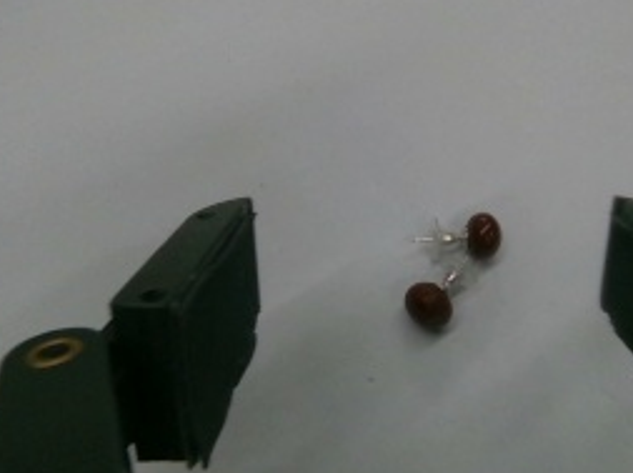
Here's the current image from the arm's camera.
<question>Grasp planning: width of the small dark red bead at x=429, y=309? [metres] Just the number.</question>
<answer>0.012</answer>
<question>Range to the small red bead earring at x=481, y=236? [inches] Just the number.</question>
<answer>5.4</answer>
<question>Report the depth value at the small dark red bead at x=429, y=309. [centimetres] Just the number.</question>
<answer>12.5</answer>
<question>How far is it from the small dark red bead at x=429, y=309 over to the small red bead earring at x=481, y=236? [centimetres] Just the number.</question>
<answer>2.4</answer>
